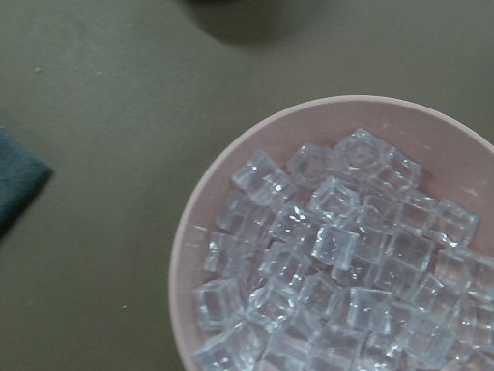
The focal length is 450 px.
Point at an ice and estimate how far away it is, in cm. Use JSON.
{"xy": [218, 305], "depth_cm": 24.6}
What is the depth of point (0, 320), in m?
0.319
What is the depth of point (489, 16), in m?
0.358
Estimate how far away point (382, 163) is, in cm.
27.6
